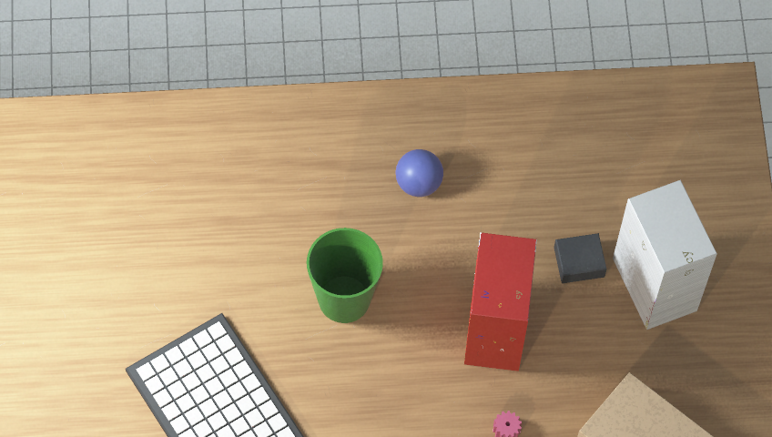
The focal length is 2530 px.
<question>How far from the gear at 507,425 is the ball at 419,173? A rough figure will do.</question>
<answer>Measured point to point, the ball at 419,173 and the gear at 507,425 are 0.3 meters apart.</answer>
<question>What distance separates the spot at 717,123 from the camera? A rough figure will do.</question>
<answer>The distance between the lens and the spot at 717,123 is 3.1 meters.</answer>
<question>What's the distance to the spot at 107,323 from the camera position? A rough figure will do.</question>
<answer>The depth of the spot at 107,323 is 2.9 meters.</answer>
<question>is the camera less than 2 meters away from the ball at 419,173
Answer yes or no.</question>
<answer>no</answer>
